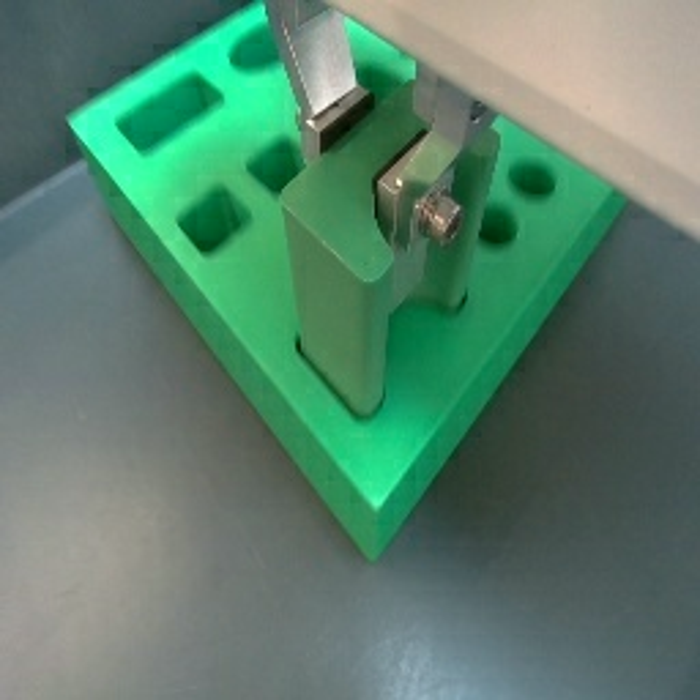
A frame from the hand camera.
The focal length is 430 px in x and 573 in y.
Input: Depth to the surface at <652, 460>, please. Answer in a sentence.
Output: The surface at <652, 460> sits about 7.3 in away.
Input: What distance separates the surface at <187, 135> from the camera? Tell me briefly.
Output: Roughly 8.2 in from the viewpoint.
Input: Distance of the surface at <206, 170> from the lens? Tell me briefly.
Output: 7.8 in, roughly.
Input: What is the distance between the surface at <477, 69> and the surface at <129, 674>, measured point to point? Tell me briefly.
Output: Roughly 7.1 in in a straight line.
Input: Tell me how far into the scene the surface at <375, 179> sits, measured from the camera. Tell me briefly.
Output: Maybe 4.5 in.
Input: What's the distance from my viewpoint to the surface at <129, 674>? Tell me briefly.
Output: Close to 6.0 in.
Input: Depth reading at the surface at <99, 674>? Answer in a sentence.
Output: I'd say 6.1 in.
